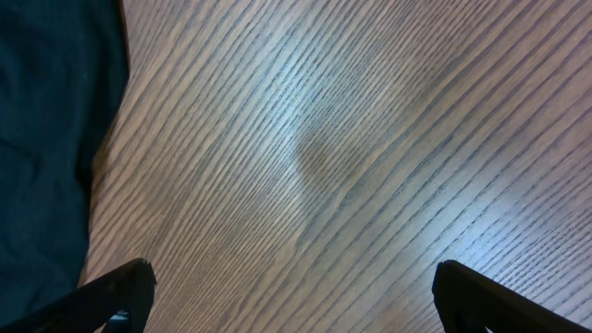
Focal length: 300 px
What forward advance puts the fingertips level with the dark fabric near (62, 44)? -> ~0.174 m
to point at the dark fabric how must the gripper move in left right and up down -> 0.179 m to the left, then 0.061 m up
